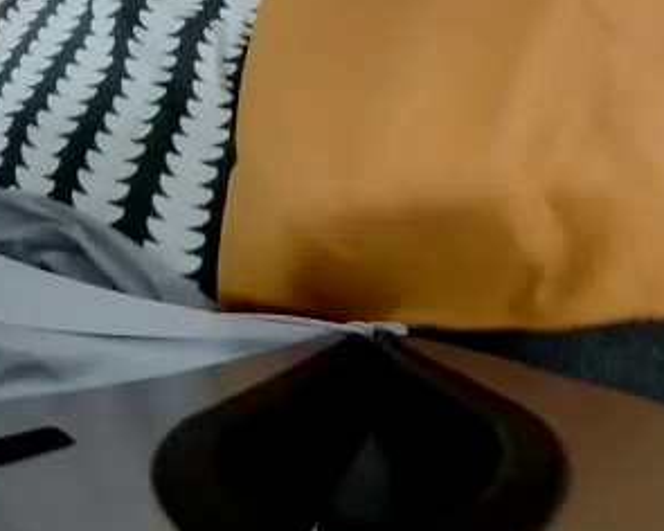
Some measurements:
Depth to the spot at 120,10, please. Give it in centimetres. 23.4 centimetres.
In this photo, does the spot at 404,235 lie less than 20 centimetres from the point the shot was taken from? Yes.
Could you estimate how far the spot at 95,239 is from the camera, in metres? 0.225 metres.
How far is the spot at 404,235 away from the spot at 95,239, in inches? 8.5 inches.
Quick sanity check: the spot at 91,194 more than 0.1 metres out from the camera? Yes.
